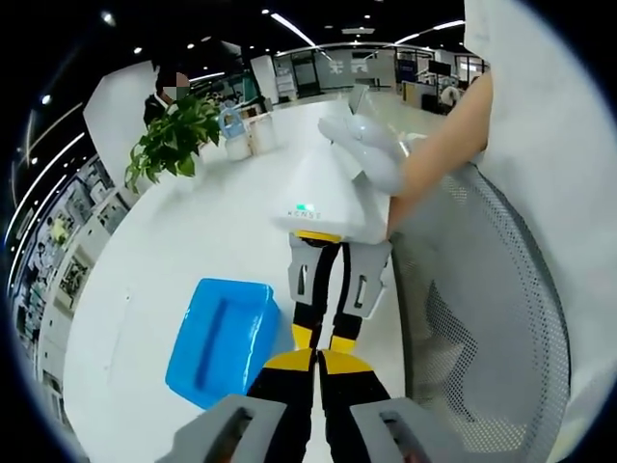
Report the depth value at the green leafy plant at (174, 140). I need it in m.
0.392 meters
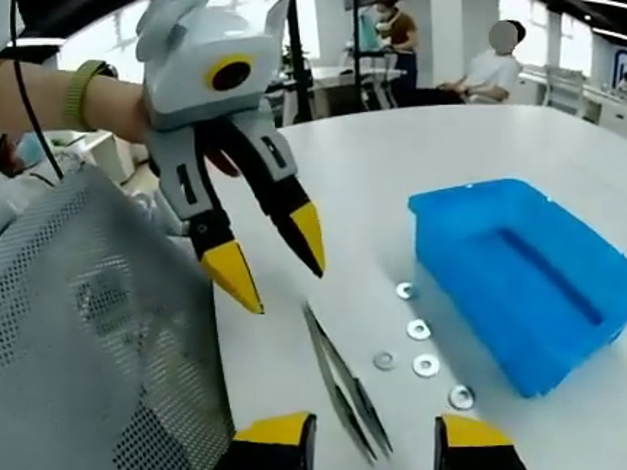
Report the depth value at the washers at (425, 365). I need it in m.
0.165 meters
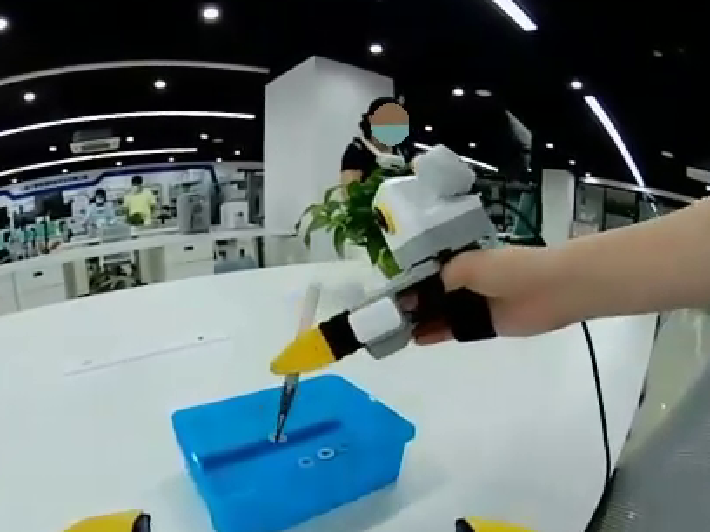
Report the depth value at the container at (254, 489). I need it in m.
0.184 meters
